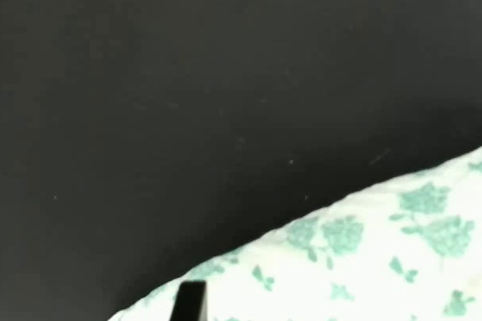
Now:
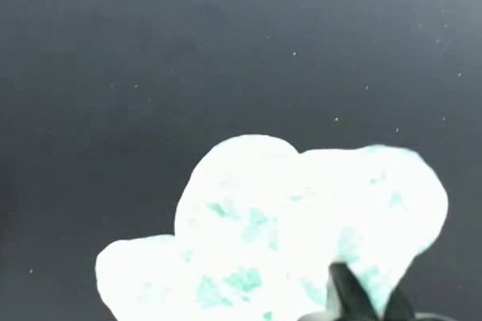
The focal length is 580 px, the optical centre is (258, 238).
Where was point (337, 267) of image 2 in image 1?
moved
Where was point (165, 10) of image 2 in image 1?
[422, 28]
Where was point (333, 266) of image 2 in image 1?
moved
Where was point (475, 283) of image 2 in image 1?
out of view
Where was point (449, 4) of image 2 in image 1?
out of view
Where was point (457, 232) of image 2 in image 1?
out of view
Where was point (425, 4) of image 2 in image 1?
out of view
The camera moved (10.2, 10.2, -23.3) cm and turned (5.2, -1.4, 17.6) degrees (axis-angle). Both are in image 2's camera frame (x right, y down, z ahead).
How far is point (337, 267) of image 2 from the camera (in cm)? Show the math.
Same point in image 1: it moved, so can't triangulate
Depth ≈ 16.5 cm
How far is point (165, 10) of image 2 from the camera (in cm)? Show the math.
Same point in image 1: (422, 28)
Lens distortion: small
Without the rotation = (422, 28) rotated by (-5.2, 1.4, -17.6) degrees = (370, 44)
Shift in x = 370 - 165 = 205 px
Pixels from centre = 370 - 258 = 112 px
Depth = (focal length × move right - pixels from centre × move ahead) / shift = (580 × 10.2 - 112 × (-23.3)) / 205 = (5916 - (-2609.6)) / 205 = 8525.6 / 205 = 41.6 cm
